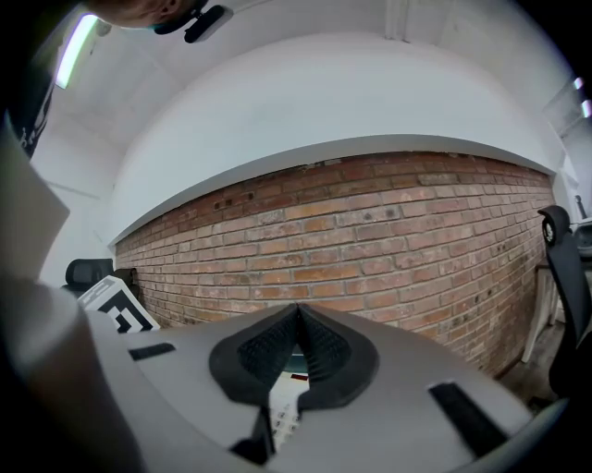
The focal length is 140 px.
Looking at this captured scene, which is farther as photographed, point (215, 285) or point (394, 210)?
point (215, 285)

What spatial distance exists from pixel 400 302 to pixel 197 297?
0.906 m

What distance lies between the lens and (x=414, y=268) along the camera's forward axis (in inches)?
15.85

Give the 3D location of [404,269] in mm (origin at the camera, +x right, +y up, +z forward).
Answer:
(377, -116, 412)

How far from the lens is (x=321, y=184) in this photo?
0.522 m

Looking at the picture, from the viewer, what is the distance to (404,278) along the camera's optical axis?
40.7cm

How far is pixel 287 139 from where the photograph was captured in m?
0.417

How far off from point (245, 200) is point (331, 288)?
1.673 ft

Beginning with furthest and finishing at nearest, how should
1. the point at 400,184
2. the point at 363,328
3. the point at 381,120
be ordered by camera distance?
the point at 400,184, the point at 381,120, the point at 363,328

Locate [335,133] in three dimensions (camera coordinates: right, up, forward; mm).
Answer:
(124, 331, 383)

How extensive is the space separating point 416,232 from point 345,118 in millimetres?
474

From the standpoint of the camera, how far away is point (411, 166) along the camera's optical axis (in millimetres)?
445

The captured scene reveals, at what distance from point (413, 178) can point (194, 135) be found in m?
1.063

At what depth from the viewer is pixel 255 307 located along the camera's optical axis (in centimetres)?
52.0

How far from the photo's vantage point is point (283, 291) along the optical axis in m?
0.502

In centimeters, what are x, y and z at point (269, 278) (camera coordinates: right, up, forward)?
(-10.5, -16.4, 52.2)

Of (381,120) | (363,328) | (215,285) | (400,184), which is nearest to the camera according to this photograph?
(363,328)

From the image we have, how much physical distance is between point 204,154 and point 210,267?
1.711 feet

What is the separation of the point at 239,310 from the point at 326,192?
0.607 m

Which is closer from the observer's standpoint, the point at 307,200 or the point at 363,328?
the point at 363,328

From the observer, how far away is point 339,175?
51.1 cm

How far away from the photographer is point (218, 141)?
0.494 meters

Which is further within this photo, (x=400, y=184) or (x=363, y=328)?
(x=400, y=184)
